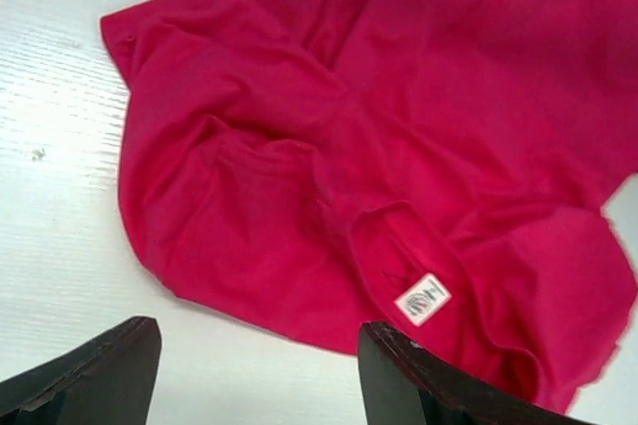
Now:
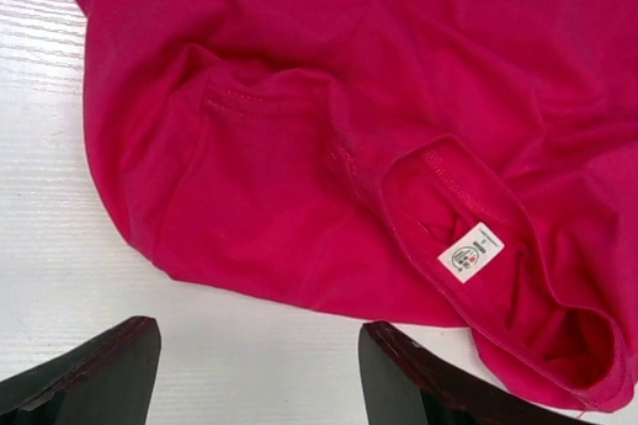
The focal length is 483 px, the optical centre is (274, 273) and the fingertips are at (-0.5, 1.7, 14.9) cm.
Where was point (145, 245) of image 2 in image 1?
[157, 267]
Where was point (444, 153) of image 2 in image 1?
[400, 215]
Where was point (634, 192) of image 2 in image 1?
[549, 255]
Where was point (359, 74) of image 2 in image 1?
[336, 150]
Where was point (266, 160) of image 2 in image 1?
[260, 208]
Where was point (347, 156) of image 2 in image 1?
[325, 207]
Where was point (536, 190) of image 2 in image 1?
[473, 251]
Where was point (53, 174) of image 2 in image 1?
[85, 205]
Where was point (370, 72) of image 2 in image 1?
[344, 149]
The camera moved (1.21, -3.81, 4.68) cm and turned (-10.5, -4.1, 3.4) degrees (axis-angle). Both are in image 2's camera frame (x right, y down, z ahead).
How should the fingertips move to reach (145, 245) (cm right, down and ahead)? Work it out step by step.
Match in image 1: (157, 267)
Lens distortion: small
With the camera's turn undone = (157, 267) rotated by (10.5, 4.1, -3.4) degrees = (189, 184)
Disparity in y = 184 - 245 = -61 px
Pixels from centre = 184 - 273 = -89 px
Depth = (focal length * move down - pixels from centre * move ahead) / disparity = (483 * (-3.81) - (-89) * 4.68) / (-61) = (-1840.23 - (-416.52)) / (-61) = -1423.71 / (-61) = 23.3 cm
Right of the camera = (x - centre x) * depth / focal length = (145 - 274) * 23.3 / 483 = -6.2 cm
Down from the camera = (y - centre y) * depth / focal length = (245 - 273) * 23.3 / 483 = -1.4 cm
From the fingertips = (right, down, depth) - fingertips = (-6.2, -1.4, 23.3) - (-0.5, 1.7, 14.9) = (-5.7, -3.1, 8.4) cm
Between the fingers? no
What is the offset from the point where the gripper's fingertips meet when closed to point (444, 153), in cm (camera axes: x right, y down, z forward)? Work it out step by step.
Match in image 1: (400, 215)
Lens distortion: small
With the camera's turn undone = (400, 215) rotated by (10.5, 4.1, -3.4) degrees = (437, 111)
Disparity in y = 111 - 153 = -42 px
Pixels from centre = 111 - 273 = -162 px
Depth = (focal length * move down - pixels from centre * move ahead) / disparity = (483 * (-3.81) - (-162) * 4.68) / (-42) = (-1840.23 - (-758.16)) / (-42) = -1082.07 / (-42) = 25.8 cm
Right of the camera = (x - centre x) * depth / focal length = (444 - 274) * 25.8 / 483 = 9.1 cm
Down from the camera = (y - centre y) * depth / focal length = (153 - 273) * 25.8 / 483 = -6.4 cm
From the fingertips = (right, down, depth) - fingertips = (9.1, -6.4, 25.8) - (-0.5, 1.7, 14.9) = (9.6, -8.1, 10.9) cm
Between the fingers? no
